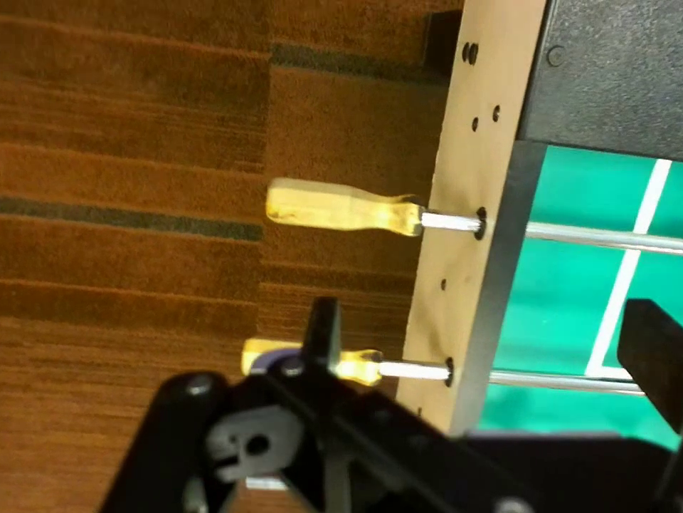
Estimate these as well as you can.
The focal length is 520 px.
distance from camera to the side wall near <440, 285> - 56.3 cm.
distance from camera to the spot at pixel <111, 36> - 123.2 cm.
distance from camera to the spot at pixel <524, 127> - 36.3 cm.
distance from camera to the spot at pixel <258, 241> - 142.8 cm.
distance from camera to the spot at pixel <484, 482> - 7.2 cm.
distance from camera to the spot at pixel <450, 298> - 51.6 cm.
